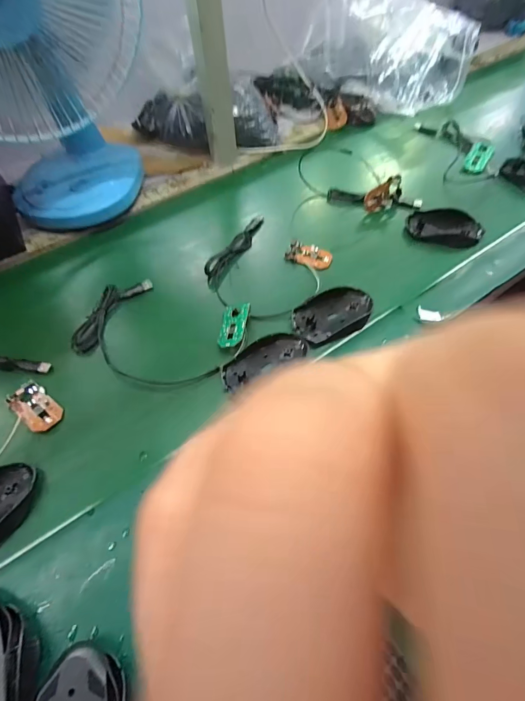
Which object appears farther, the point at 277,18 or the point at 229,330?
the point at 277,18

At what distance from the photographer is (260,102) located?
668 millimetres

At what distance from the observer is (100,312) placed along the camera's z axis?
470 mm

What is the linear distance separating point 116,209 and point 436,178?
1.886ft

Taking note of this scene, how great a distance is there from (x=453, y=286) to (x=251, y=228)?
306mm

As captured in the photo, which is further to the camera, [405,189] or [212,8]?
[405,189]

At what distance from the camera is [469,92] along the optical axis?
1.211m

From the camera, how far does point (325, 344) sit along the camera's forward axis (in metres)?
0.437

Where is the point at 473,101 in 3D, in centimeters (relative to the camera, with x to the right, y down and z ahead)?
(75.4, -88.8, 122.7)

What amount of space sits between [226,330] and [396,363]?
21.1cm

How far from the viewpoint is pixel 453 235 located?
0.539 metres

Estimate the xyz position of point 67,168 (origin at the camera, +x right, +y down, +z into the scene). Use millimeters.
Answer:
(-319, -297, 562)

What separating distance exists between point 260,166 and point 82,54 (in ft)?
1.232

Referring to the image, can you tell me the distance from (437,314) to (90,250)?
1.786 ft

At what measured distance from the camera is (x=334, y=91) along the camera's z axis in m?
0.752

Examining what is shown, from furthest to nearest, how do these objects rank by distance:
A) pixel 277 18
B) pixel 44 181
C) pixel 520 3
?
pixel 520 3
pixel 277 18
pixel 44 181

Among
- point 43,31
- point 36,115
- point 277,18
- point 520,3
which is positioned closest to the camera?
point 43,31

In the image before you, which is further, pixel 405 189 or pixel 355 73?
pixel 355 73

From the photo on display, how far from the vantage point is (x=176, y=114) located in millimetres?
640

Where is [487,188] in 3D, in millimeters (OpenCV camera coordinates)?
(404, -289, 616)

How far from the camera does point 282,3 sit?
0.746m

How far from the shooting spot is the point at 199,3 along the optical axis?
45.9 centimetres

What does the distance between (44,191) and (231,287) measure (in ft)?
1.257
